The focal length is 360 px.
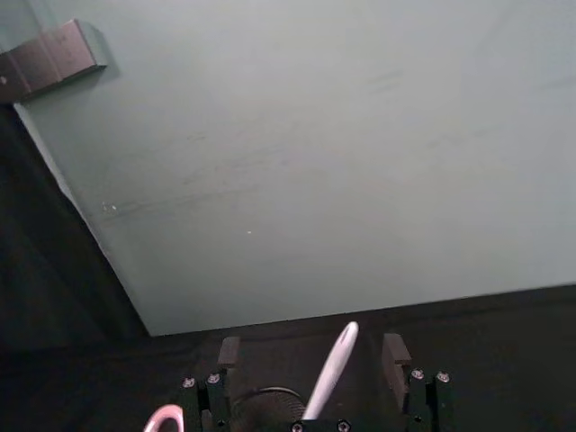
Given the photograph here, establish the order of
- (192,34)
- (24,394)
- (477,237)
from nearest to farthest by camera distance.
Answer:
(24,394) → (192,34) → (477,237)

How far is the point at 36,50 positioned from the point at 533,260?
1.127m

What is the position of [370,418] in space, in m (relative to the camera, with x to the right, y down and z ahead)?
(0.085, 0.208, 0.360)

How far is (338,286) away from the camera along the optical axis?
0.866m

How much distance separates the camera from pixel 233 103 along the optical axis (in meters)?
0.732

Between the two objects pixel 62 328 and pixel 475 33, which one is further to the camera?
pixel 62 328

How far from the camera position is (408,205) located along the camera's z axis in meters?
0.755

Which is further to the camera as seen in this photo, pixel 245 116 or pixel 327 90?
pixel 245 116

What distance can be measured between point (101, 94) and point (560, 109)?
917 millimetres

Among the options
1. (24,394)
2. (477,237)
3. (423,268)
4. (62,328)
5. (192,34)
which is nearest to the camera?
(24,394)

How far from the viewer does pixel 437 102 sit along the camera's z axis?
0.665m

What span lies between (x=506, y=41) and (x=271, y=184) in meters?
0.508

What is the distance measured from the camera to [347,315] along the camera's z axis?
501 millimetres

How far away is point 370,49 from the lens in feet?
2.131

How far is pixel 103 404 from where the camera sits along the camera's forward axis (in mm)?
494

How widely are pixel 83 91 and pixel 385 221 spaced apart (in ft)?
2.386

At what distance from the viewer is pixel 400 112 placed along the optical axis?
2.241 ft

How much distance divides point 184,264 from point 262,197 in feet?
0.954

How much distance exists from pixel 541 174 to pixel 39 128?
110.5 cm

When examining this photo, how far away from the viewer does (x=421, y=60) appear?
0.642 meters

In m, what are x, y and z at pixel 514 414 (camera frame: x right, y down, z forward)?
(0.210, 0.183, 0.325)

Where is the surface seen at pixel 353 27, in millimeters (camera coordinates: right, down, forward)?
(120, -344, 640)

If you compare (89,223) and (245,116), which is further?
(89,223)
